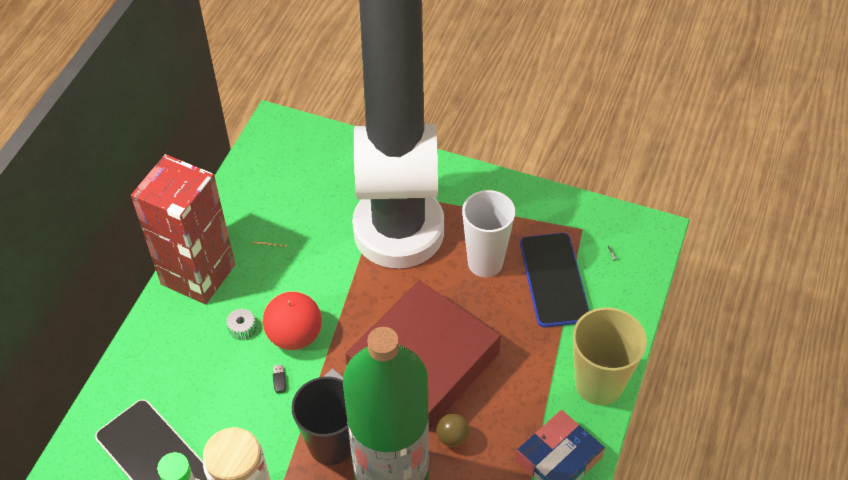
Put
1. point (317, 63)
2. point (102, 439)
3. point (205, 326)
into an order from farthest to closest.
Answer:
point (317, 63) → point (205, 326) → point (102, 439)

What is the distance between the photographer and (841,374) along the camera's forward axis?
2527 mm

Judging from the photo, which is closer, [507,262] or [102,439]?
[102,439]

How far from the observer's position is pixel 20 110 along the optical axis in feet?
9.855

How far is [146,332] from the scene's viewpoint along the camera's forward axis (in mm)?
1510

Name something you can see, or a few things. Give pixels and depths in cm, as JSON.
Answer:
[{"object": "box", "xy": [439, 343], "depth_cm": 144.3}, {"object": "gear", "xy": [241, 324], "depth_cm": 149.2}]

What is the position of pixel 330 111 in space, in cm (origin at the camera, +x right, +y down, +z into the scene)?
(-24.1, -33.1, 299.5)

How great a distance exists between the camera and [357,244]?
1576 millimetres

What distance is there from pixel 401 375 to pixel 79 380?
0.658 metres

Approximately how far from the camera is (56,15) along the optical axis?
10.547ft

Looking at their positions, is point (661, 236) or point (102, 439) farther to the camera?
point (661, 236)

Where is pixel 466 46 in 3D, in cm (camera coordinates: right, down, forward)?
(11.4, -52.1, 313.3)

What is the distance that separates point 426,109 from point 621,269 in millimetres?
1504

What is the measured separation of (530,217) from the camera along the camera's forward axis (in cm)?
161.8

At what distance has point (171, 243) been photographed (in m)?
1.445

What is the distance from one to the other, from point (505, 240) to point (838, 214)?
157.0 cm

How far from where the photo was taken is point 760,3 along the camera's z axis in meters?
3.227

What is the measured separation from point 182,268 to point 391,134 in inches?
12.70
